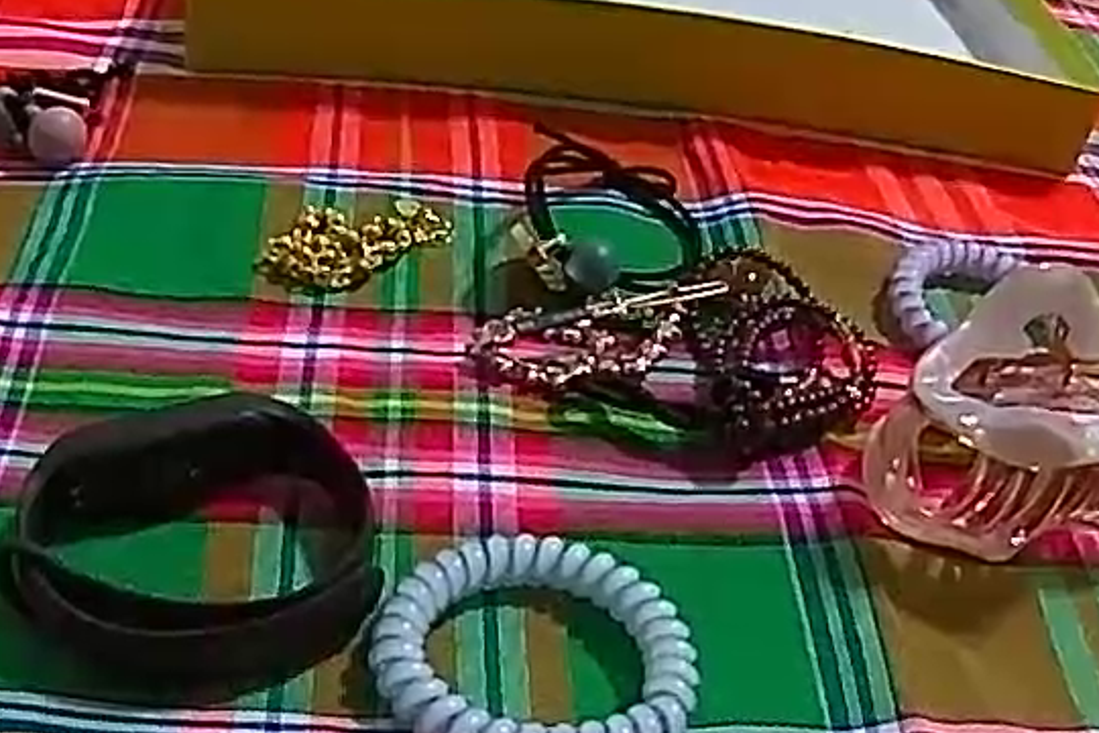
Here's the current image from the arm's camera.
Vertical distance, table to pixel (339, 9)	2.3 cm
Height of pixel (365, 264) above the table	0.0 cm
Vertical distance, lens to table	17.4 cm
